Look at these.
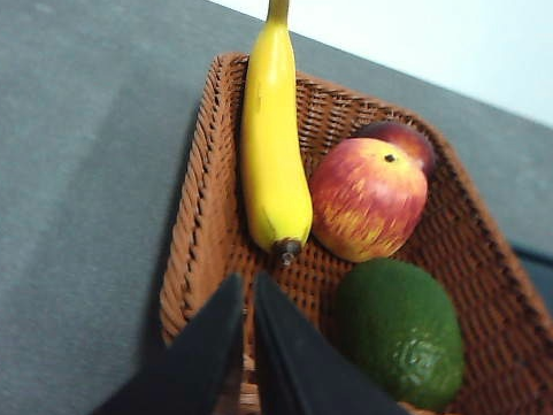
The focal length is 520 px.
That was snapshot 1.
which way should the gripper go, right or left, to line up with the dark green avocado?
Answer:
right
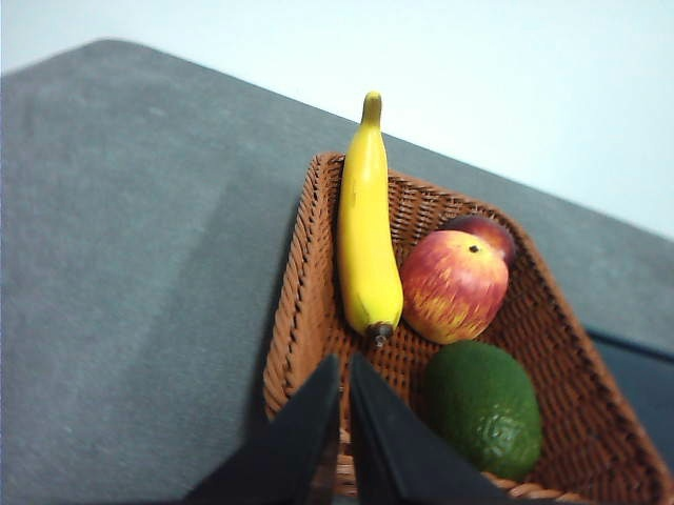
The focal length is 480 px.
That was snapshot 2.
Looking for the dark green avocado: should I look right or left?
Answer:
right
